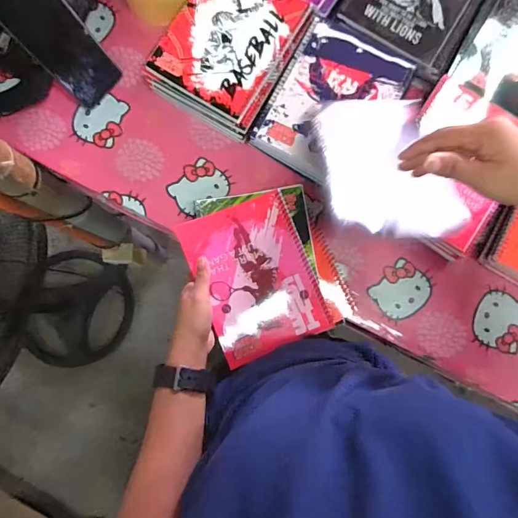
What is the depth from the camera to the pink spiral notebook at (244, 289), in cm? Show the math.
Edges: (227, 207), (282, 345)
Physical span across the line of sight ≈ 19.5 cm
Apparent span = sqrt((282 - 227)^2 + (345 - 207)^2) = 149 px
Focal length ≈ 370 px
Depth = focal length * physical span / apparent span = 370 * 19.5 / 149 = 48.4 cm
